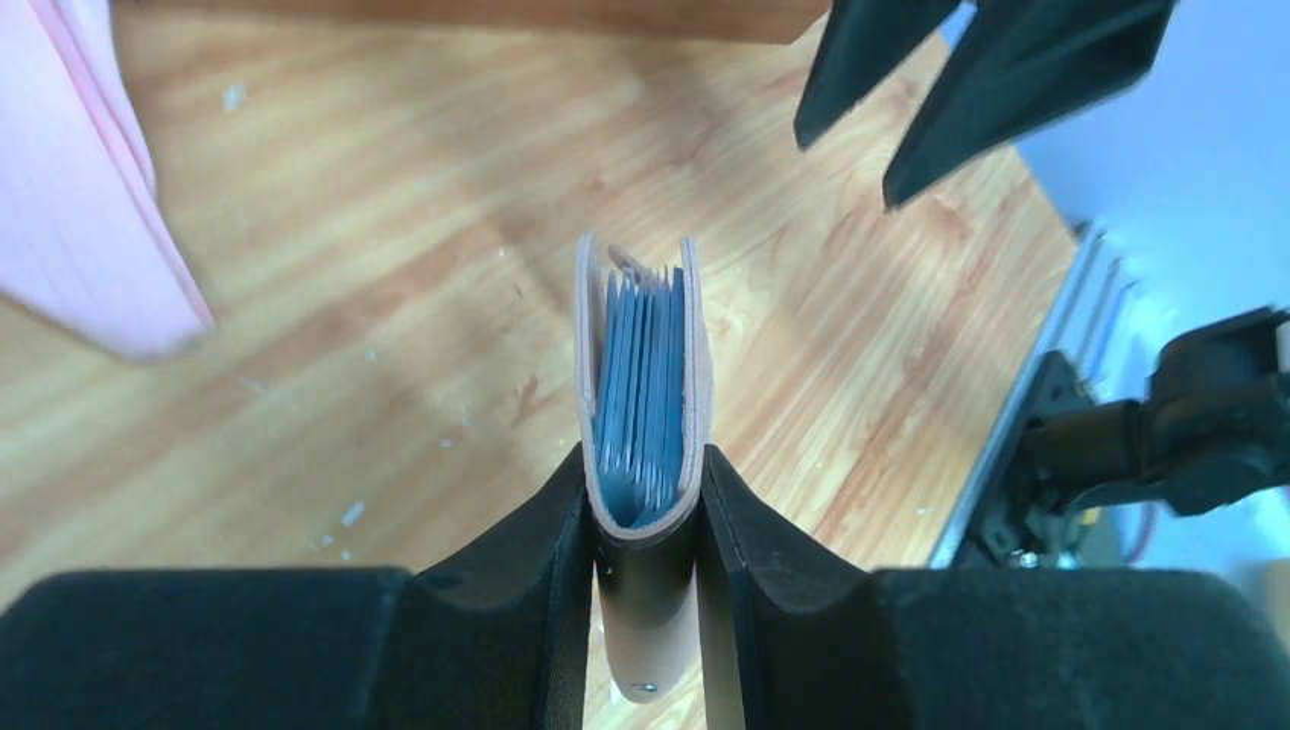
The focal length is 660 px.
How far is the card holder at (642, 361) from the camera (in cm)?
11.3
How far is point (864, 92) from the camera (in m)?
0.21
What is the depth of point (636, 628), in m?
0.14
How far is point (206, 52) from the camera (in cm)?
22.8
